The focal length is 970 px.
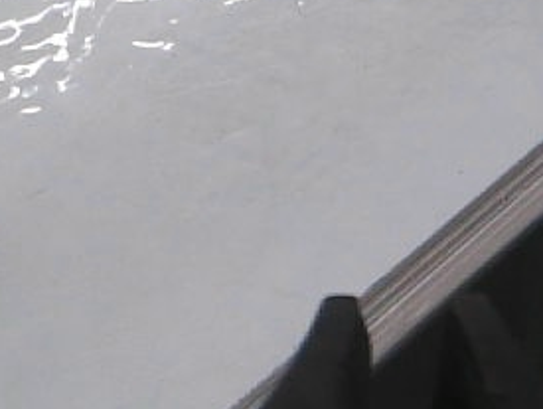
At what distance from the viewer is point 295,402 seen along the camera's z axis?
0.09 meters

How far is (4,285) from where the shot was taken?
253 mm

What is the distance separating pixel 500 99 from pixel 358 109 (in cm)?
4.8

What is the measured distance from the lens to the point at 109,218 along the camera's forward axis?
0.26 metres

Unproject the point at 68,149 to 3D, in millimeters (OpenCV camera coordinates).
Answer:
(-50, -14, 252)

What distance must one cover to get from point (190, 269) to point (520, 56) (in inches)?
4.61

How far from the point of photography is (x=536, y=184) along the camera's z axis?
0.974 feet

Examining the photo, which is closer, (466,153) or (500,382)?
(500,382)

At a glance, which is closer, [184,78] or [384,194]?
[184,78]

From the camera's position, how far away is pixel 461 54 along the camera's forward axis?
0.28 meters

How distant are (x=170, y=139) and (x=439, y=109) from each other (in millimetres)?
80

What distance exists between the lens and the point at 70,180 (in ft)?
0.83

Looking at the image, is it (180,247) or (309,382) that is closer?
(309,382)

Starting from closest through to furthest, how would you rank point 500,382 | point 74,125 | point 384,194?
point 500,382, point 74,125, point 384,194

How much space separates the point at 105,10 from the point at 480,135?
116mm

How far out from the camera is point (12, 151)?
0.811 ft

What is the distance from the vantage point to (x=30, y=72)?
0.24 metres

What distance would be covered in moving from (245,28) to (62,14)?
4.7cm

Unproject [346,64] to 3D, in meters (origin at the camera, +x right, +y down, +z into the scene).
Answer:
(0.021, -0.039, 0.273)

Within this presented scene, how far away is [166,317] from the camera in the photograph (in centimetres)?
26.9

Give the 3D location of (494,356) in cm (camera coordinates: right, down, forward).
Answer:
(2.2, 1.5, 9.5)

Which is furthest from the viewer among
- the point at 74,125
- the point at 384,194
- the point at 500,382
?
the point at 384,194

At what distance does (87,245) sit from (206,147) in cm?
3.8
